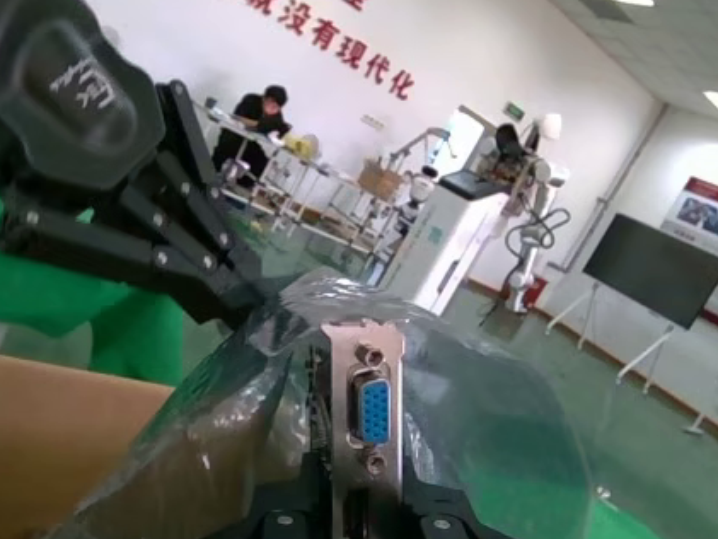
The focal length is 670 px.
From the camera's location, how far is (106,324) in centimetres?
134.3

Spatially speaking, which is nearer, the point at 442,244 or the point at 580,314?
the point at 442,244

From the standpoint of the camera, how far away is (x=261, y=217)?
20.409 feet

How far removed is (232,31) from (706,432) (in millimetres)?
6791

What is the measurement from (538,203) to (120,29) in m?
4.747

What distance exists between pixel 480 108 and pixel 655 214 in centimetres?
294.4

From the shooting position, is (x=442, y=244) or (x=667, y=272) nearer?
(x=442, y=244)

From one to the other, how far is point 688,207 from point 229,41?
629.3cm

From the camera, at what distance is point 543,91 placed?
8.763 m

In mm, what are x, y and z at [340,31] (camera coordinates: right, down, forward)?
(-208, -2618, 7204)

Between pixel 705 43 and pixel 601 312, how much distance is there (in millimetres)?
3480

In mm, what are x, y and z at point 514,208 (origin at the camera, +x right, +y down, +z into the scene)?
(756, -300, 3306)

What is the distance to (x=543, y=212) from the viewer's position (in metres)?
3.214

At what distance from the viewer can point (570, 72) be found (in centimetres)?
886.8

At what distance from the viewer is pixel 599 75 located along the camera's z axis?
9104mm

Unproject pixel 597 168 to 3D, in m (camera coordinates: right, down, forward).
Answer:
(3.397, -1.457, 9.638)

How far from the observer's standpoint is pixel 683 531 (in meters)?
4.315

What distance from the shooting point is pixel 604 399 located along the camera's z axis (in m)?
6.654

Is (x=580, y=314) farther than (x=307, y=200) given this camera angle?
Yes

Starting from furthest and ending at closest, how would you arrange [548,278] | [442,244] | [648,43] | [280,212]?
[548,278], [648,43], [280,212], [442,244]

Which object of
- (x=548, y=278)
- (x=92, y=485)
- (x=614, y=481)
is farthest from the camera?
(x=548, y=278)

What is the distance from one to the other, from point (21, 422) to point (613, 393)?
24.727ft

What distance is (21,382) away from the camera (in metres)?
0.403
